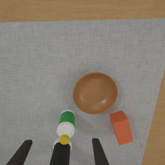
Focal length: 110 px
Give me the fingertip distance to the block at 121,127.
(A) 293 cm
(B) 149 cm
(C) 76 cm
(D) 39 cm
(D)
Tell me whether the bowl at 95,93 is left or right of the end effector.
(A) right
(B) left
(A)
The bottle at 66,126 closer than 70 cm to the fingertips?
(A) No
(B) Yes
(B)
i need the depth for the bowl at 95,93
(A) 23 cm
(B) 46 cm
(B)
